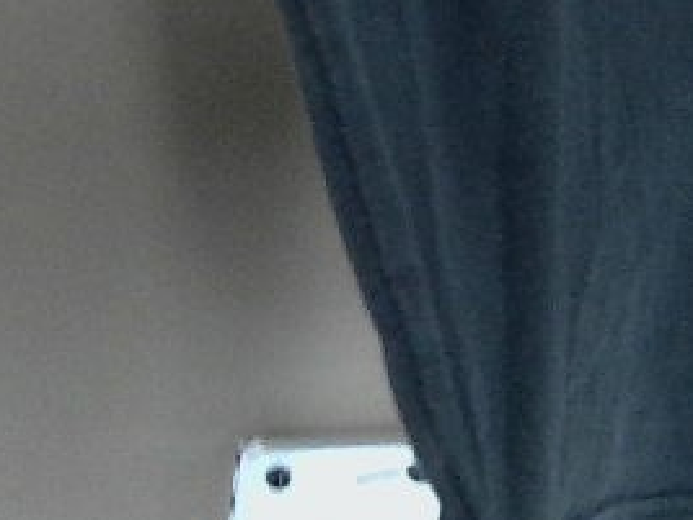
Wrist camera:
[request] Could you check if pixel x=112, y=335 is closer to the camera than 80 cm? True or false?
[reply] True
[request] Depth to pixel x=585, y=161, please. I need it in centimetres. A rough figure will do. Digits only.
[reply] 26
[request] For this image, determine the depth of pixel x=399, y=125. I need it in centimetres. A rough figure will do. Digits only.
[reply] 23
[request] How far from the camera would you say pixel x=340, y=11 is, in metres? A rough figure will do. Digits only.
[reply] 0.22
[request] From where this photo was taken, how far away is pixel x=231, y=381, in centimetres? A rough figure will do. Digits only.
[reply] 38
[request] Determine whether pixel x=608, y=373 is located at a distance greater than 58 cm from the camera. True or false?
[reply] False
